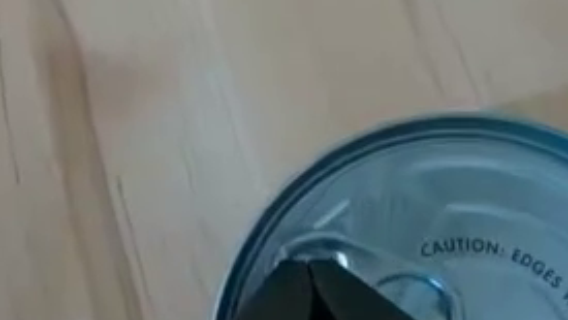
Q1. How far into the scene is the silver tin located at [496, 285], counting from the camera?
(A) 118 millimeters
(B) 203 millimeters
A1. A

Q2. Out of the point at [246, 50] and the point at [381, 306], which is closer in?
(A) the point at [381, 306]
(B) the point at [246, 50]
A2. A

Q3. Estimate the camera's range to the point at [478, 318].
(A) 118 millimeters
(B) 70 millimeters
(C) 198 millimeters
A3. A

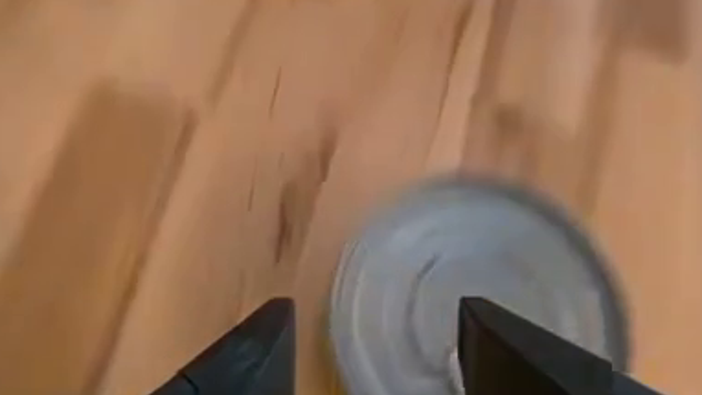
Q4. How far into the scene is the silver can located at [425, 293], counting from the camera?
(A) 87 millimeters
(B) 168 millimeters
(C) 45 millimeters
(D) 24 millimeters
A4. B

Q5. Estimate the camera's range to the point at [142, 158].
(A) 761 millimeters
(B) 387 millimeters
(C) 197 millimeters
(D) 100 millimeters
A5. C

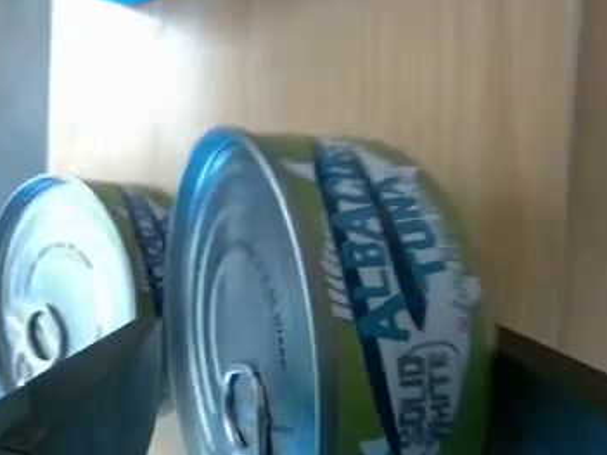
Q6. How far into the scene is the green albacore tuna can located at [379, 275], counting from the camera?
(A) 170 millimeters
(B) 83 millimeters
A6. B

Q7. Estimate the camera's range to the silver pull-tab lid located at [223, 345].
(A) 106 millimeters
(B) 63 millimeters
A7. A

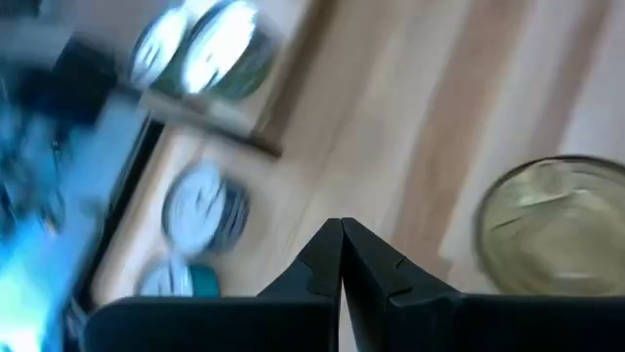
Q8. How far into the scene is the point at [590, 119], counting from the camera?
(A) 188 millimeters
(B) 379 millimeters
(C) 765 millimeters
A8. A

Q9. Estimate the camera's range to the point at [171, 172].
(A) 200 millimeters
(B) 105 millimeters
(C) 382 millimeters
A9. C

